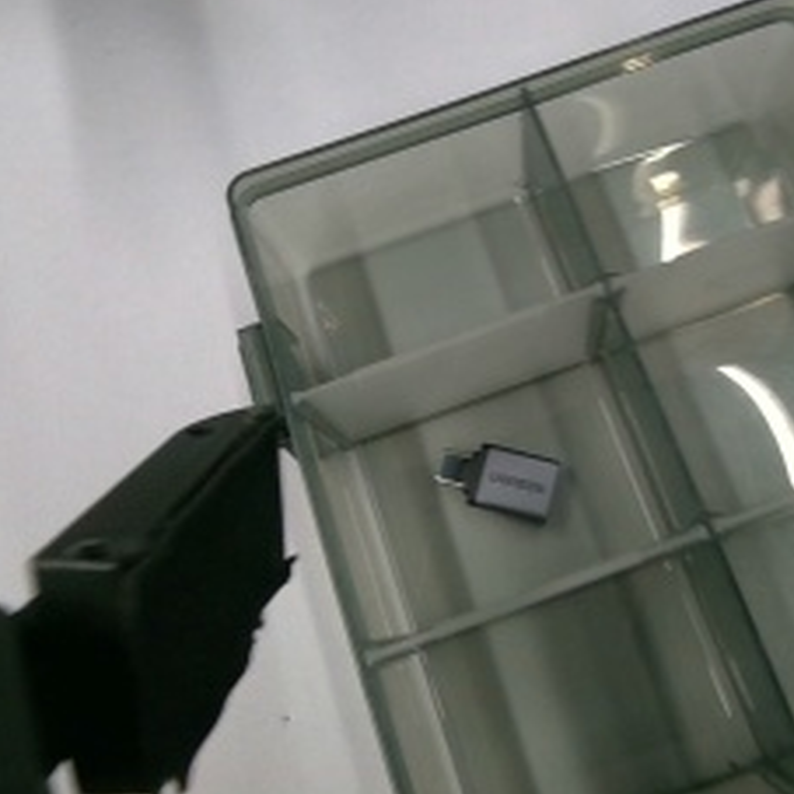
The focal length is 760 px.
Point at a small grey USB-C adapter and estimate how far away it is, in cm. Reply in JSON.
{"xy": [501, 477], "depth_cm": 17.1}
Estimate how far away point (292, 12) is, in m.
0.218
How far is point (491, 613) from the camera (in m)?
0.161
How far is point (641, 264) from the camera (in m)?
0.189
